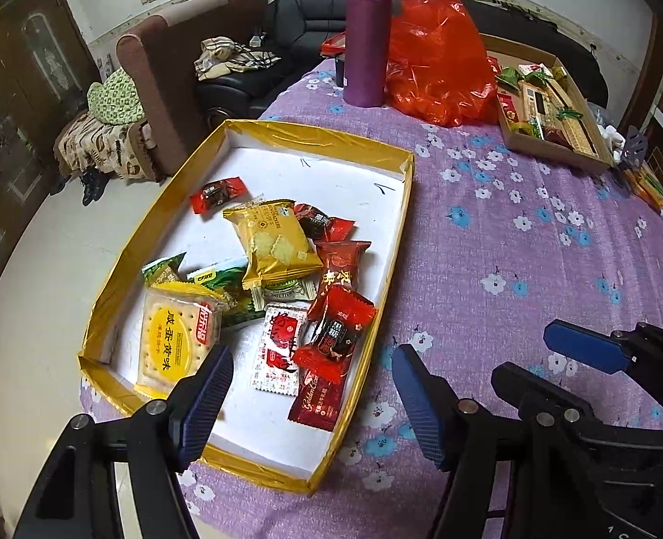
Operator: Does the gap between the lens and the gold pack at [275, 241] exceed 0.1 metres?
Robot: Yes.
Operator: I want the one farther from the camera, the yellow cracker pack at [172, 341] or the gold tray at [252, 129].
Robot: The gold tray.
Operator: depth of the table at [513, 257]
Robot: Approx. 0.257 metres.
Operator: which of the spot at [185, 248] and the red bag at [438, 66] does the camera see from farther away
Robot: The red bag at [438, 66].
